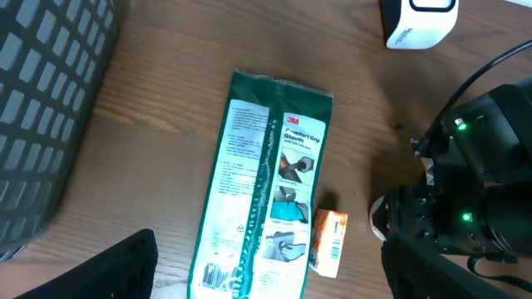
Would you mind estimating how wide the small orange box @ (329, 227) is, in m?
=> Roughly 0.035 metres.
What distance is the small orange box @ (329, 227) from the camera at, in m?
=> Looks like 0.321 metres.
